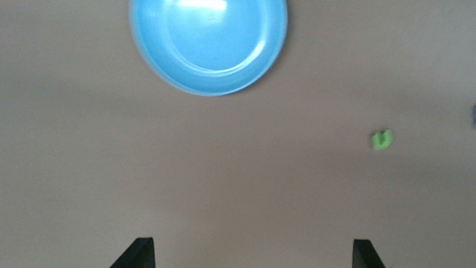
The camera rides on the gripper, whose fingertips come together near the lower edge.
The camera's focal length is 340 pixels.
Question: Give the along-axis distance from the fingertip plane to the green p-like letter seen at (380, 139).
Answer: 33.0 cm

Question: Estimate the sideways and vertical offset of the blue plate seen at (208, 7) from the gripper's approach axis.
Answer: Left: 7.7 cm, up: 20.0 cm

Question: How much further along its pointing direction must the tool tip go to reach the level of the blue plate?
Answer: 29.9 cm

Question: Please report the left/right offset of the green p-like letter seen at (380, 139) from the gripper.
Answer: Right: 16.5 cm

